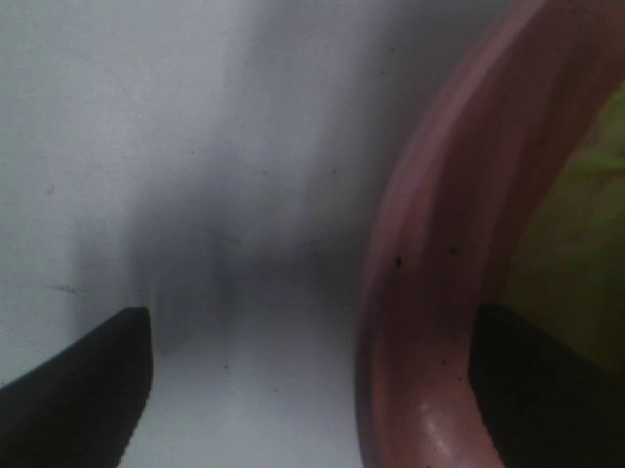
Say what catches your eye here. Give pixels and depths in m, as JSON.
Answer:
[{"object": "pink plate", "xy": [430, 245], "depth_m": 0.120}, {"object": "sandwich", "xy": [586, 224], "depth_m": 0.113}]

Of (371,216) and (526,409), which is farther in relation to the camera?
(371,216)

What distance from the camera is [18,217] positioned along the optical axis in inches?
4.74

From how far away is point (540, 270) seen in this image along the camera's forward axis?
0.384 feet

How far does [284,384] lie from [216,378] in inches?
0.75

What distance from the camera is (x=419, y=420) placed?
12.7 cm

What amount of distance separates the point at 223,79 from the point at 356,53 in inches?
1.28

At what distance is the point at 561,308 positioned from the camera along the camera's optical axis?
0.385 feet

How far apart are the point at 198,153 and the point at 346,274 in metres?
0.050

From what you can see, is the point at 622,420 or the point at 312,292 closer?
the point at 622,420

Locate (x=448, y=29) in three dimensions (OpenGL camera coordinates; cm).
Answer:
(3.3, 4.4, -11.7)

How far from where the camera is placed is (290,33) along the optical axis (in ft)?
0.375

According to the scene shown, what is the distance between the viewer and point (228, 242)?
0.415 feet

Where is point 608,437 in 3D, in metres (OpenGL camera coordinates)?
(0.043, -0.032, -0.071)

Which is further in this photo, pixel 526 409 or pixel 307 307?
pixel 307 307

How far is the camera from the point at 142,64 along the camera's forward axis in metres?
0.113

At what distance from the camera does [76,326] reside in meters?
0.129

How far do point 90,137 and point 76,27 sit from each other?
0.96 inches
